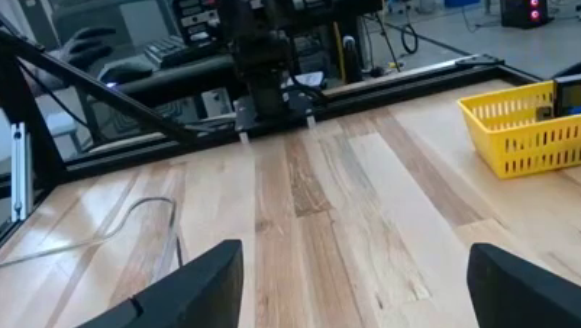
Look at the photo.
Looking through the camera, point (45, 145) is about 0.743 metres away.
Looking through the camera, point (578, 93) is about 0.485 metres away.
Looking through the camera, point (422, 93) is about 0.755 metres away.
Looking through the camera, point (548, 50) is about 3.902 metres away.
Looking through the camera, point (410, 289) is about 0.344 metres away.
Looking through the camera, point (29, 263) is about 0.531 metres away.
